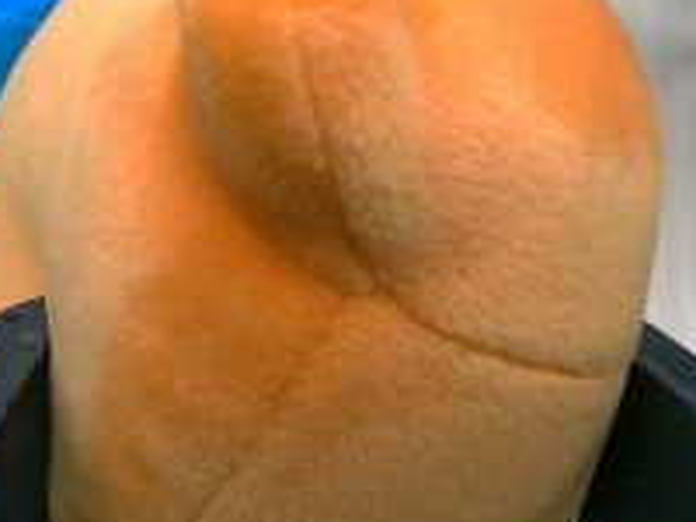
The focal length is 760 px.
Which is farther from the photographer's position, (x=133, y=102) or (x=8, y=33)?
(x=8, y=33)

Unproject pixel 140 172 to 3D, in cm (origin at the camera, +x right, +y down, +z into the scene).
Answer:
(-1.9, -0.8, 6.7)

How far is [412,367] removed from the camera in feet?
0.22

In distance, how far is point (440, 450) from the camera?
68mm

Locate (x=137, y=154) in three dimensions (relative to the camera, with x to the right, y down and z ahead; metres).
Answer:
(-0.019, -0.010, 0.068)

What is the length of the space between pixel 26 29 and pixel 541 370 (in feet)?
0.70

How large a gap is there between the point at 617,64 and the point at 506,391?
0.03 meters

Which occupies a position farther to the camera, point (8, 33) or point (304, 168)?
point (8, 33)

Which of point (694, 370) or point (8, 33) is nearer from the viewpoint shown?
point (694, 370)

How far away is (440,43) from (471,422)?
3.2 cm

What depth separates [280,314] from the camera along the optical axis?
0.07 meters

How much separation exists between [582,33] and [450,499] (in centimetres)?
4.3

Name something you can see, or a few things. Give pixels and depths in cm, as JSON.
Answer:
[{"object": "toy", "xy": [325, 297], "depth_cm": 6.5}]

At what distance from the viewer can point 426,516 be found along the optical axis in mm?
70

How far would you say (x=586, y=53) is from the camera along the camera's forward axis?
69 mm

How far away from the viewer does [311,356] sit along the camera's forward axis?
0.07 metres

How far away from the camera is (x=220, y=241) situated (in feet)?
0.21

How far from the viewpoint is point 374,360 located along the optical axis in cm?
6.5
